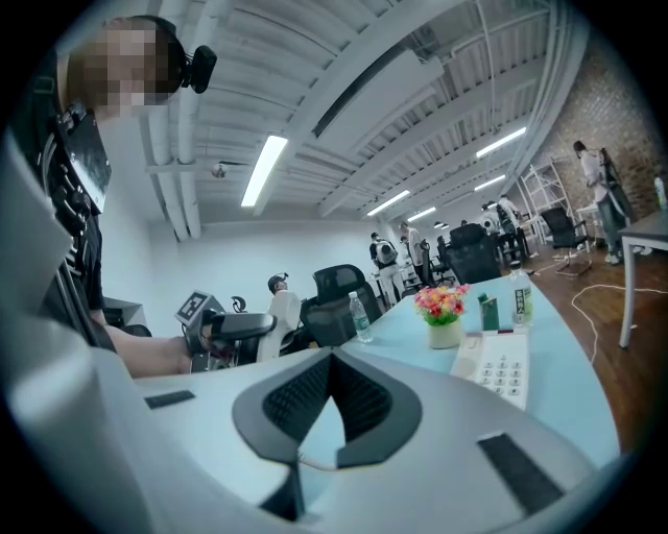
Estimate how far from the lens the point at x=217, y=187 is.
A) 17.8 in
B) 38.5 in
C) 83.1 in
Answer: C)
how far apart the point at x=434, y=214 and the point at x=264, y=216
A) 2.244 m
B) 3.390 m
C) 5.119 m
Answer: C)
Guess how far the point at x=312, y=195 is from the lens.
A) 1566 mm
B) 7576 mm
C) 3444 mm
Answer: C)
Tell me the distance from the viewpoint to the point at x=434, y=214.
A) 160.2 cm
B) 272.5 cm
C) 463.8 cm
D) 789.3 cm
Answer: C)
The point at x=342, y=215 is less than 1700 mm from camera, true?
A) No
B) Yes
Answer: A)
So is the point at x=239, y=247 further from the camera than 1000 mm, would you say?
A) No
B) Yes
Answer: B)
